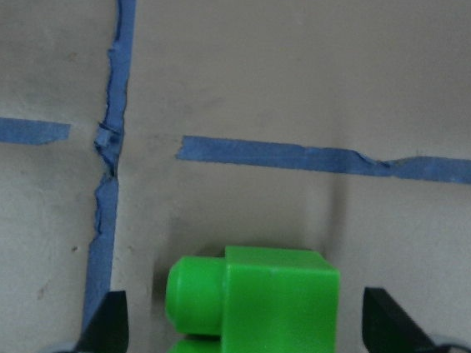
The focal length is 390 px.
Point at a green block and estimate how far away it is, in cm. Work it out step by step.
Location: (268, 300)
Edges: (166, 302), (337, 302)
Apparent size = 337 − 166 = 171 px
Physical size ≈ 5.8 cm
Distance = focal length × physical size ÷ apparent size = 390 × 5.8 ÷ 171 = 13.2 cm
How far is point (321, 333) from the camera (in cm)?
12.7
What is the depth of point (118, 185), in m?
0.160
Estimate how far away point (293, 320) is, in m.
0.127
